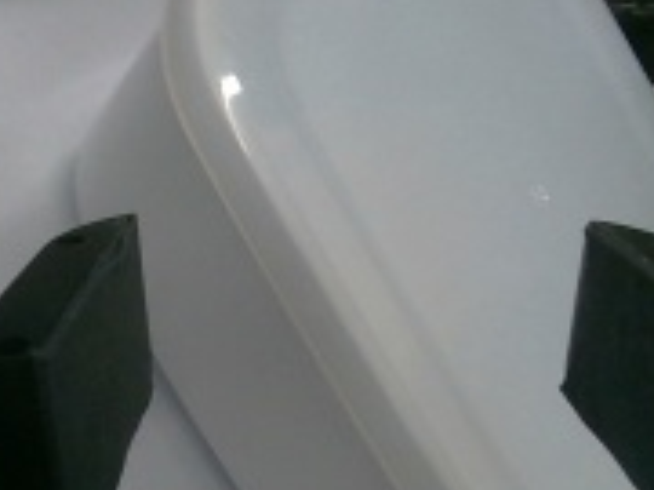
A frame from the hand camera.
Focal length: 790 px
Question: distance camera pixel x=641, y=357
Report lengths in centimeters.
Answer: approximately 9.2 centimeters

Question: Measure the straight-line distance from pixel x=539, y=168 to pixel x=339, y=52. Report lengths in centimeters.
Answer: approximately 4.5 centimeters

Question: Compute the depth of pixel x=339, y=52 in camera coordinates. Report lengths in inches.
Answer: approximately 4.8 inches

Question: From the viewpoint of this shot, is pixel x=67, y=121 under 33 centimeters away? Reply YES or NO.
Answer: YES

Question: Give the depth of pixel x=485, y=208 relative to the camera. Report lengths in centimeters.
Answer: approximately 13.1 centimeters

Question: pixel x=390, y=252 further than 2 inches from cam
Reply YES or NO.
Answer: YES

